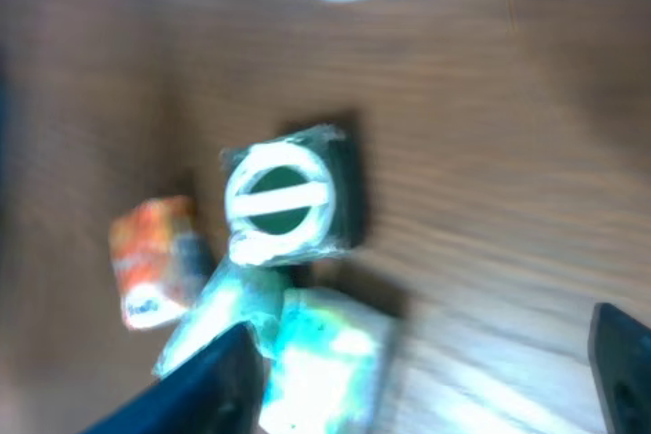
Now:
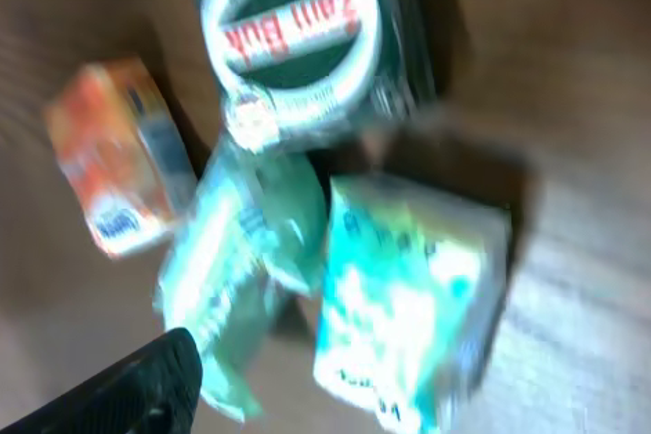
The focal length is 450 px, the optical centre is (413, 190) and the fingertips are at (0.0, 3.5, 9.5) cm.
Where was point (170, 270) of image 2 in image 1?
[175, 341]
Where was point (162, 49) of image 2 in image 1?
[198, 191]
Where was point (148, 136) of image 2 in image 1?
[178, 248]
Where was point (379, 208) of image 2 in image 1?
[320, 307]
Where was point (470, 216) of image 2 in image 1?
[375, 317]
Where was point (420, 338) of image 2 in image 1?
[336, 394]
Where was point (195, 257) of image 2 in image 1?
[195, 332]
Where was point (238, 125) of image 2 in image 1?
[236, 251]
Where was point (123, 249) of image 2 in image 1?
[142, 325]
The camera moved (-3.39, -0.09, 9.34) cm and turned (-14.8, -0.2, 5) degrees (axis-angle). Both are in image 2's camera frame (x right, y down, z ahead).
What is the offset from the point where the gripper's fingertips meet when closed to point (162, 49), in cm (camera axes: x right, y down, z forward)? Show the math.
In image 1: (198, 191)
Lens distortion: small
With the camera's turn undone = (198, 191) rotated by (14.8, 0.2, -5) degrees = (190, 92)
Disparity in y = 92 - 49 = 43 px
Pixels from centre = 92 - 190 = -98 px
Depth = (focal length * move down - pixels from centre * move ahead) / disparity = (450 * (-0.09) - (-98) * 9.34) / 43 = (-40.5 - (-915.32)) / 43 = 874.82 / 43 = 20.3 cm
Right of the camera = (x - centre x) * depth / focal length = (162 - 413) * 20.3 / 450 = -11.3 cm
Down from the camera = (y - centre y) * depth / focal length = (49 - 190) * 20.3 / 450 = -6.4 cm
Offset = (right, down, depth) - fingertips = (-11.3, -6.4, 20.3) - (0.0, 3.5, 9.5) = (-11.3, -9.9, 10.8) cm
Between the fingers? no
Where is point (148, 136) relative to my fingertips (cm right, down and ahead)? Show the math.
In image 1: (178, 248)
Lens distortion: small
With the camera's turn undone = (178, 248) rotated by (14.8, 0.2, -5) degrees = (182, 151)
Disparity in x = 182 - 148 = 34 px
Pixels from centre = 182 - 413 = -231 px
Depth = (focal length * move right - pixels from centre * move ahead) / disparity = (450 * (-3.39) - (-231) * 9.34) / 34 = (-1525.5 - (-2157.54)) / 34 = 632.04 / 34 = 18.6 cm
Right of the camera = (x - centre x) * depth / focal length = (148 - 413) * 18.6 / 450 = -11.0 cm
Down from the camera = (y - centre y) * depth / focal length = (136 - 190) * 18.6 / 450 = -2.2 cm
Offset = (right, down, depth) - fingertips = (-11.0, -2.2, 18.6) - (0.0, 3.5, 9.5) = (-11.0, -5.7, 9.1) cm
Between the fingers? no
